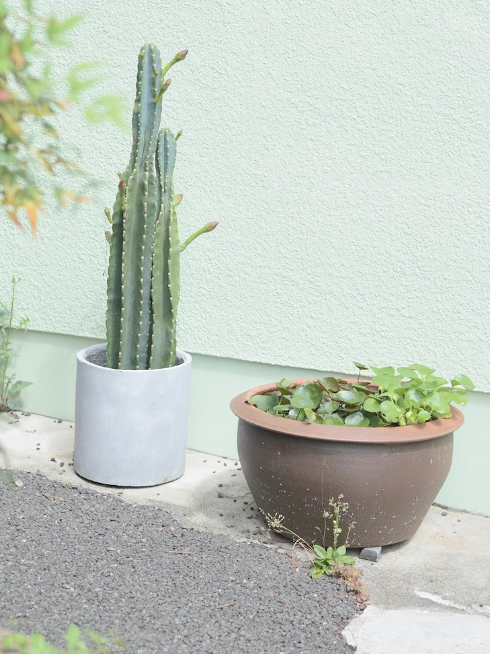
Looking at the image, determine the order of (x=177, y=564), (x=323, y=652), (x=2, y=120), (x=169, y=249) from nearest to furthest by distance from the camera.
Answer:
1. (x=2, y=120)
2. (x=323, y=652)
3. (x=177, y=564)
4. (x=169, y=249)

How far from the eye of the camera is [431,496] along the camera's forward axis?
3.40m

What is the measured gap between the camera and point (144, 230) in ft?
12.2

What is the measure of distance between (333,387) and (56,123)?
217 cm

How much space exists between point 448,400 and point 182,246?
4.42 feet

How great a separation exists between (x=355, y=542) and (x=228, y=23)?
2.41 metres

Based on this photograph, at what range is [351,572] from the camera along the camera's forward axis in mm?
3106

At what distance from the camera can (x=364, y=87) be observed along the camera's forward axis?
3.83 metres

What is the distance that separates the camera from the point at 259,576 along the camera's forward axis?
3064 millimetres

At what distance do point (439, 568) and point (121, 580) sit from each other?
1209 mm

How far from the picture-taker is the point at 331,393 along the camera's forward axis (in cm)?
347

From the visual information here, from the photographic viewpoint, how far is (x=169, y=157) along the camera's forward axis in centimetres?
373

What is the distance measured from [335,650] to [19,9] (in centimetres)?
346

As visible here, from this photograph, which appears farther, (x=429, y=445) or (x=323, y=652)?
(x=429, y=445)

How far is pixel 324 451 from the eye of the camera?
10.4ft

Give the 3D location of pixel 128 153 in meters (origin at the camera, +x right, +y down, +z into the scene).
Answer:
(-0.59, -0.88, 4.35)

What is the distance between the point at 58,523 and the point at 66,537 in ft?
0.45

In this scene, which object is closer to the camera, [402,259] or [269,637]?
[269,637]

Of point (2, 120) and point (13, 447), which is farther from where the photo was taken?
point (13, 447)

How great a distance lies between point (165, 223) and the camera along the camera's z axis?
372 cm

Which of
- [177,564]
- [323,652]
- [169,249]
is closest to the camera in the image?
[323,652]

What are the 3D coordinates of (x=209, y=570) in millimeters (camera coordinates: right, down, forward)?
(-127, 866, 3086)

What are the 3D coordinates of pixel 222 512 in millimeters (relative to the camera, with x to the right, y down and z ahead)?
(-98, 792, 3701)
